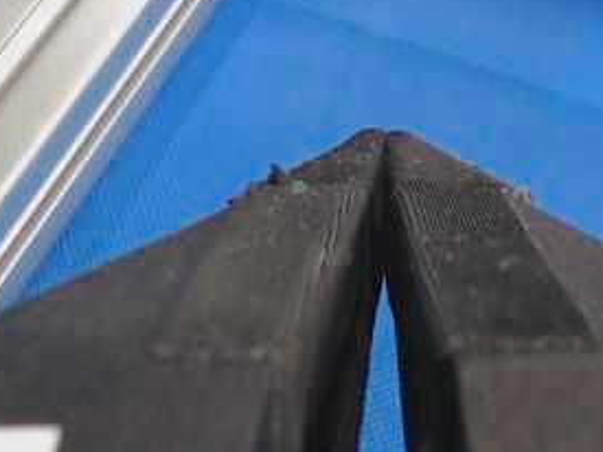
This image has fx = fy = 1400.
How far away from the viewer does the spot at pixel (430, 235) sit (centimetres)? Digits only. 9
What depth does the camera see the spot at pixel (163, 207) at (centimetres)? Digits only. 26
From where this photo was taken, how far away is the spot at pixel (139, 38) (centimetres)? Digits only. 27
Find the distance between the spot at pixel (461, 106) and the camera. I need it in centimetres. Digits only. 28
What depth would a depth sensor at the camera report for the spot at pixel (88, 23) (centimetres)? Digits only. 26
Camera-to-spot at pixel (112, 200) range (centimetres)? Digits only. 26
